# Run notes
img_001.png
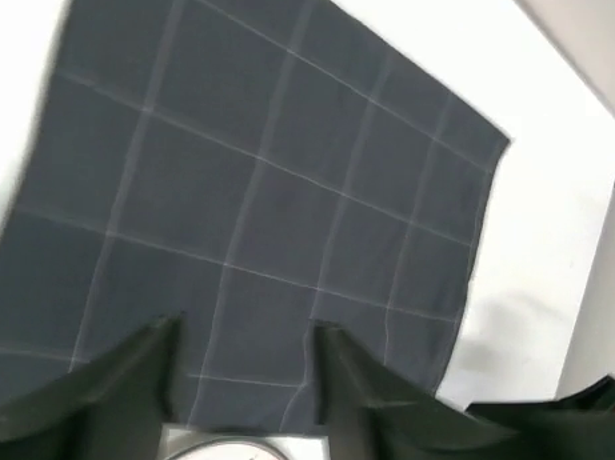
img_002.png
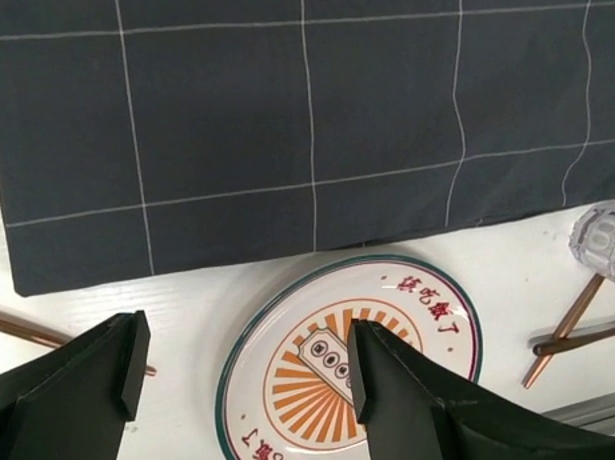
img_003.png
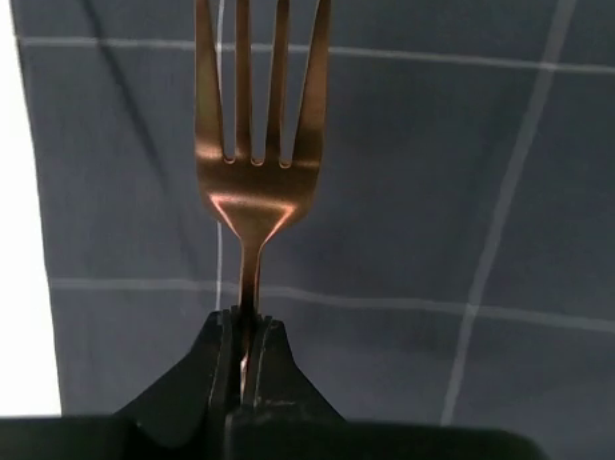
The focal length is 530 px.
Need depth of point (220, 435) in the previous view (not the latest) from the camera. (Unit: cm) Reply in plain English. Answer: The depth at point (220, 435) in the previous view (not the latest) is 33 cm.
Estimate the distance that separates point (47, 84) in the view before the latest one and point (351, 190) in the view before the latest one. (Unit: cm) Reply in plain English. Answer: Going straight from point (47, 84) in the view before the latest one to point (351, 190) in the view before the latest one covers 17 cm.
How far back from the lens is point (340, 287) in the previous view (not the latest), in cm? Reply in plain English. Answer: The estimated depth of point (340, 287) in the previous view (not the latest) from the camera is 35 cm.
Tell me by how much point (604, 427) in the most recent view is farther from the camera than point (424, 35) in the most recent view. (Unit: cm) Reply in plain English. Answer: The difference in camera distance, point (604, 427) in the most recent view minus point (424, 35) in the most recent view, is 5 cm.
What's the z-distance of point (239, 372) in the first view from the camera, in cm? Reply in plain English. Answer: Point (239, 372) in the first view appears at a camera distance of 41 cm.
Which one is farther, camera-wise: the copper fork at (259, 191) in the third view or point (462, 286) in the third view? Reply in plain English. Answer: Given the copper fork at (259, 191) in the third view and point (462, 286) in the third view, the farther one from the lens is point (462, 286) in the third view.
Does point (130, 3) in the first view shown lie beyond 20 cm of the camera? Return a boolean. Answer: True
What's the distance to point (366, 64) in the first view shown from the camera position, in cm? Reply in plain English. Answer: Looking through the camera, point (366, 64) in the first view shown is about 48 cm away.
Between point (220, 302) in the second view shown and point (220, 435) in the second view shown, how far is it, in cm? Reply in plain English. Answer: The estimated distance from point (220, 302) in the second view shown to point (220, 435) in the second view shown is 9 cm.
